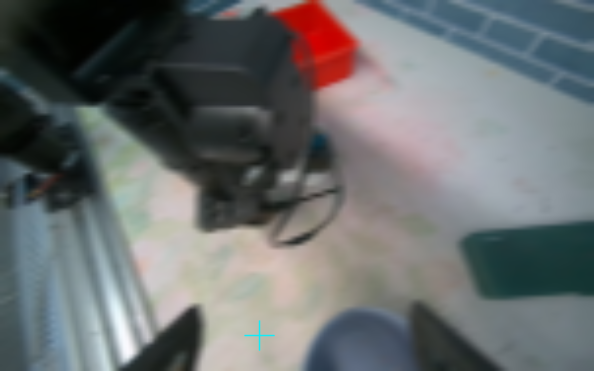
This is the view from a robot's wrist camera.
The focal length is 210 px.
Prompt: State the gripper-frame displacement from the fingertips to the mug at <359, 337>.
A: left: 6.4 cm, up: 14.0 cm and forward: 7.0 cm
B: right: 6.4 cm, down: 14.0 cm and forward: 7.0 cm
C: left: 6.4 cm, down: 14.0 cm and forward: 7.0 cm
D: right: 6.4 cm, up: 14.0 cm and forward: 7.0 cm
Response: B

